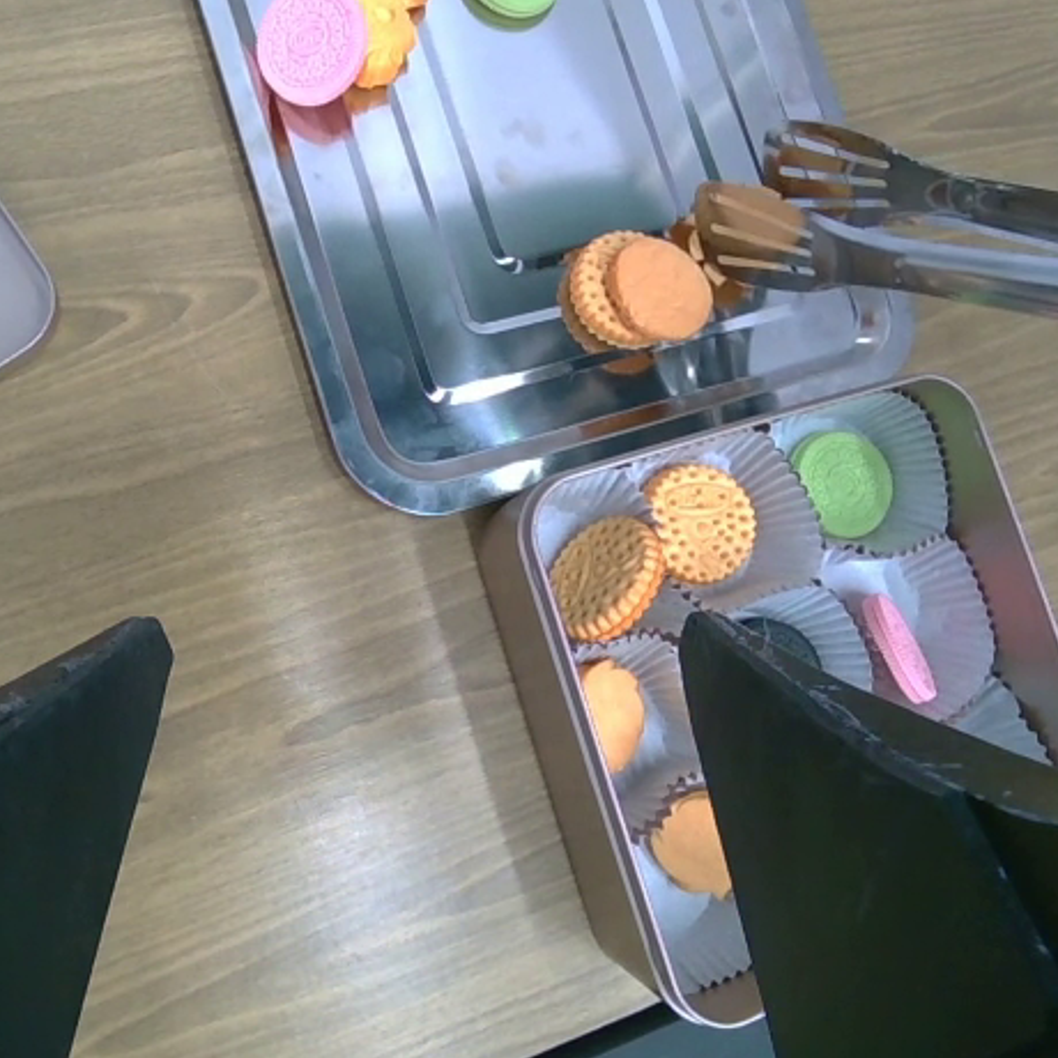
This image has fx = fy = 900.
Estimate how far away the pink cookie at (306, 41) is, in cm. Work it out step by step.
True size ≈ 4.1 cm
Edges: (258, 41), (366, 41)
Apparent size = 366 − 258 = 108 px
Depth = focal length × true size ÷ apparent size = 900 × 4.1 ÷ 108 = 34.2 cm
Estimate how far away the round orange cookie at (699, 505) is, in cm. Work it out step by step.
True size ≈ 4.7 cm
Edges: (688, 465), (722, 580)
Apparent size = √((722 − 688)² + (580 − 465)²) = 120 px
Depth = focal length × true size ÷ apparent size = 900 × 4.7 ÷ 120 = 35.2 cm
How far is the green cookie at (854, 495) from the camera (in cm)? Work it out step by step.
True size ≈ 4.5 cm
Edges: (825, 432), (871, 530)
Apparent size = √((871 − 825)² + (530 − 432)²) = 108 px
Depth = focal length × true size ÷ apparent size = 900 × 4.5 ÷ 108 = 37.5 cm
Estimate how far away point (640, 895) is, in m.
0.28
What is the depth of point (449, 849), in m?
0.33
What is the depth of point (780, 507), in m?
0.35
